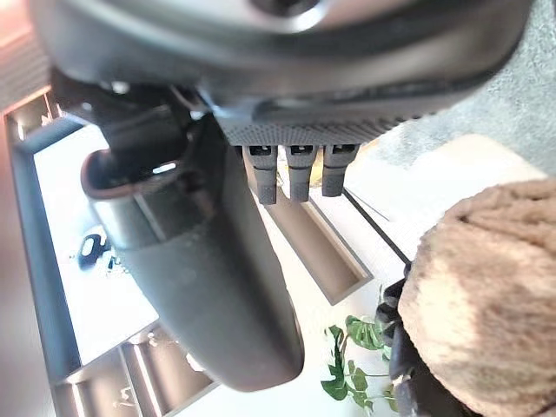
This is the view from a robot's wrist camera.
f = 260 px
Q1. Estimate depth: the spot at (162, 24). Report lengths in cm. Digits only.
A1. 3.8

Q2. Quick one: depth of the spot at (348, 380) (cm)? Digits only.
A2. 126.8

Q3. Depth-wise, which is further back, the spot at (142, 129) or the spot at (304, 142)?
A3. spot at (304, 142)

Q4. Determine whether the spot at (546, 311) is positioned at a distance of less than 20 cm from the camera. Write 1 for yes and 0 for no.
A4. 1

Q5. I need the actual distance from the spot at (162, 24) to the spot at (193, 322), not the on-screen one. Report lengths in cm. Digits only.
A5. 6.5

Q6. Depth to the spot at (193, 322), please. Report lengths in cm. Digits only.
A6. 7.1

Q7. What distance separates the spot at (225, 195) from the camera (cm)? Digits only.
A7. 5.8

